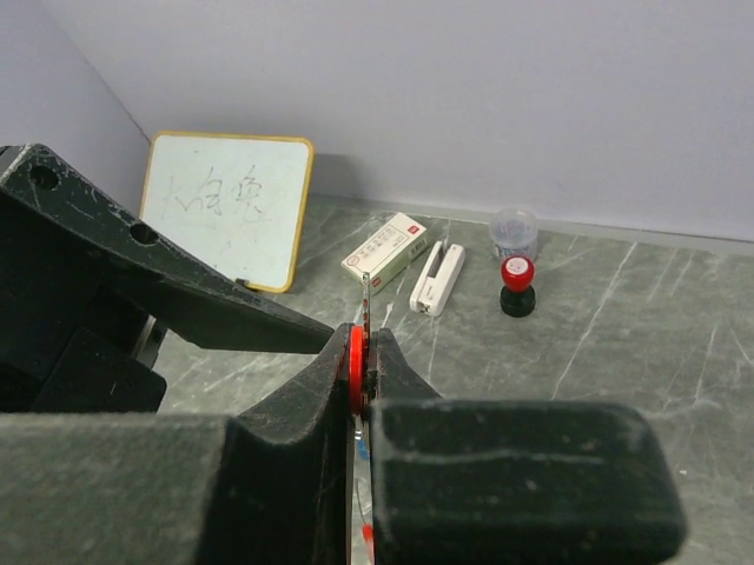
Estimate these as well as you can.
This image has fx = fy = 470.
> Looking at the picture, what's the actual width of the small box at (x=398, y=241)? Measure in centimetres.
6.1 cm
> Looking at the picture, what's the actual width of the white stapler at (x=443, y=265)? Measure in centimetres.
4.1 cm
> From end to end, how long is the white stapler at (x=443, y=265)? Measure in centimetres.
10.0 cm
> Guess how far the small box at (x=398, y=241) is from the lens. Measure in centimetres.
61.4 cm
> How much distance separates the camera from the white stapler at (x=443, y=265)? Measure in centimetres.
58.5 cm
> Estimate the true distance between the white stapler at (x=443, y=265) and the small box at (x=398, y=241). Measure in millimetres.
70 mm
